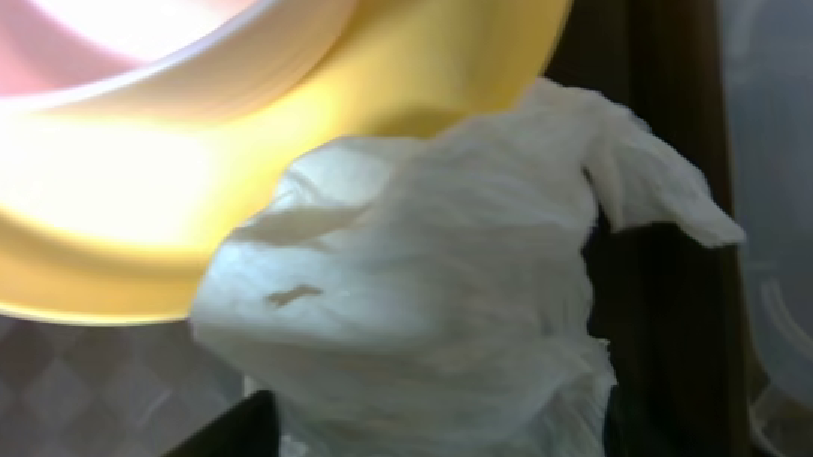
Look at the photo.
By my estimate, the yellow plate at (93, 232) is 10.9 cm from the camera.
Taken left-right from the claw, the yellow plate is located 7.7 cm to the left.
From the wrist cam's viewpoint, getting the tool on the yellow plate means going up.
